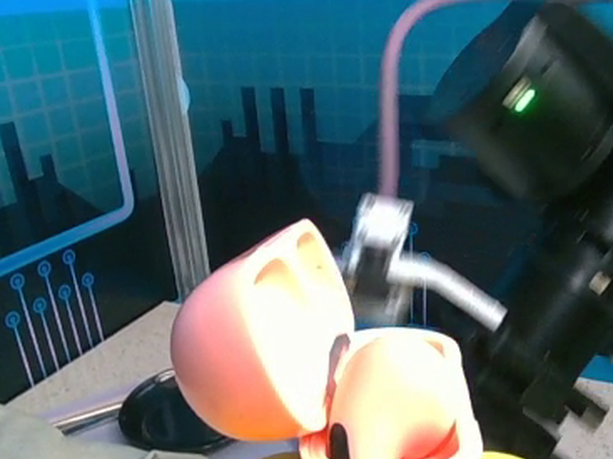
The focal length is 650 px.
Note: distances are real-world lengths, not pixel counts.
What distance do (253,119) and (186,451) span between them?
0.439 meters

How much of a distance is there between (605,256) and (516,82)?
3.35 inches

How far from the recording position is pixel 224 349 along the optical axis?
0.068m

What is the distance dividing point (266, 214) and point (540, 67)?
0.698m

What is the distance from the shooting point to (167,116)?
35.70 inches

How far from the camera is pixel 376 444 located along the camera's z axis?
7.1 cm

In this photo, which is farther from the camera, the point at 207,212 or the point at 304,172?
the point at 207,212

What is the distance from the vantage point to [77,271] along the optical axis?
0.835 metres

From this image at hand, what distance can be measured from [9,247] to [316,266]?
2.404 feet

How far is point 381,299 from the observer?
26.5 cm

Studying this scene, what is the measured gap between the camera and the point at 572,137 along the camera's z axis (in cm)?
24.1

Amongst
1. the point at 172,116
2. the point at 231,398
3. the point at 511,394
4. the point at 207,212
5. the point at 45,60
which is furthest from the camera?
the point at 207,212

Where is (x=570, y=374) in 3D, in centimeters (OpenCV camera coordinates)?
(11.2, 6.2, 26.3)

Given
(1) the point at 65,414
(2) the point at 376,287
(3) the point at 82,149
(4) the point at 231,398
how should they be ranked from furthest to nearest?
(3) the point at 82,149 → (1) the point at 65,414 → (2) the point at 376,287 → (4) the point at 231,398

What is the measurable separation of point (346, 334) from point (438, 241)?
0.727m

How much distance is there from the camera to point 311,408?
2.84 inches

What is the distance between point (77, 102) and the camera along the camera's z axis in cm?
81.3

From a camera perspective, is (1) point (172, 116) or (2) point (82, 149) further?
(1) point (172, 116)

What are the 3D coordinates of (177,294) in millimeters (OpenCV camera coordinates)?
(-189, 98, 996)

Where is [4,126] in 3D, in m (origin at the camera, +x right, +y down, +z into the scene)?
(-0.319, -0.109, 0.735)

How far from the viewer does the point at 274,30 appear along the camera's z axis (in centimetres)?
81.4

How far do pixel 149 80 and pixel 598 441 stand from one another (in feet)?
2.284
